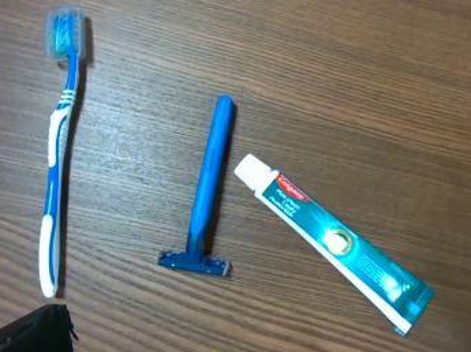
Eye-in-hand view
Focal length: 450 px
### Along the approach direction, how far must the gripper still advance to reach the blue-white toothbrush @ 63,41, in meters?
0.227

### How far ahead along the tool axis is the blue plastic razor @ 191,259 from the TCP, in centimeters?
14.5

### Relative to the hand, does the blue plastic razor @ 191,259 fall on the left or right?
left

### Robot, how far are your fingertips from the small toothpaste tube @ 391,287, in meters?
0.188

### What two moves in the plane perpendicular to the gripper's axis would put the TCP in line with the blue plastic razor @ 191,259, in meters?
left by 0.057, down by 0.094

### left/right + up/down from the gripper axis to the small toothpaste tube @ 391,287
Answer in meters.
right by 0.063, down by 0.109

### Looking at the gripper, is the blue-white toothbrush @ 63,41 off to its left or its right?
left

